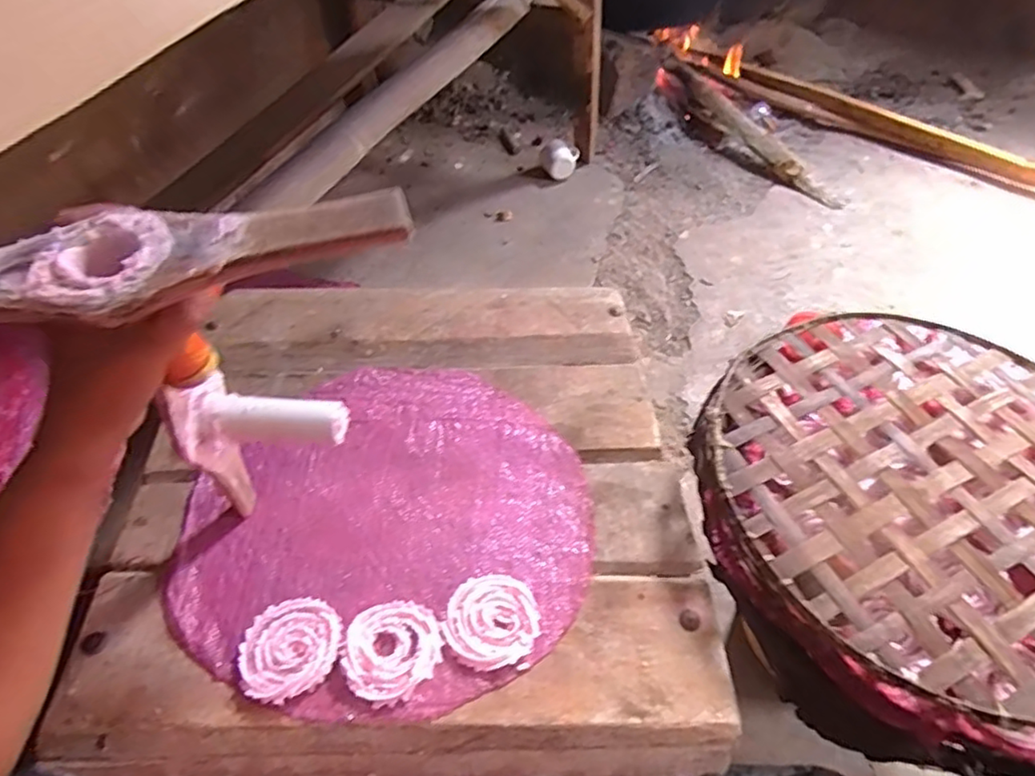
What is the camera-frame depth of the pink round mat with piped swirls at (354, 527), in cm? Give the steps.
Edges: (172, 557), (593, 557)
Real span parallel to the image plane ≈ 38.4 cm
Span in pixels = 593 - 172 = 421 px
Focal length ≈ 620 px
Distance from the camera = focal length × real span / span in pixels = 620 × 38.4 / 421 = 56.6 cm
